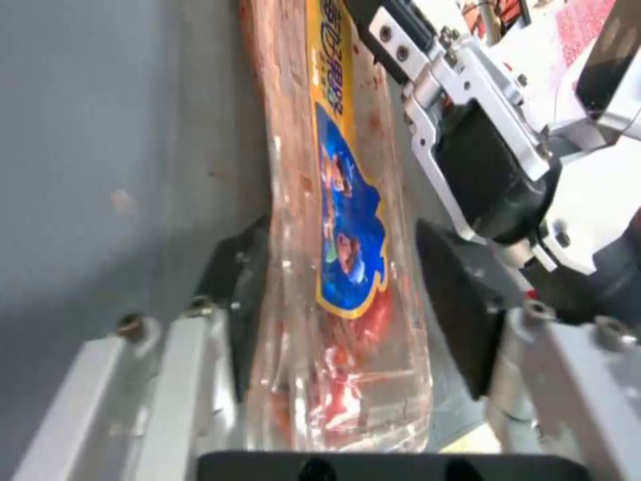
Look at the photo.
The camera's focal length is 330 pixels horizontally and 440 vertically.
### Compared with the surface at x=221, y=33, is the surface at x=466, y=113 farther from the camera? True or false?
False.

### Report the depth value at the box located at x=334, y=168. Give it in centimeters. Leave out the unit.
13.5

### Please verify whether the lens is less than 10 cm from the surface at x=562, y=402. True or false?
True.

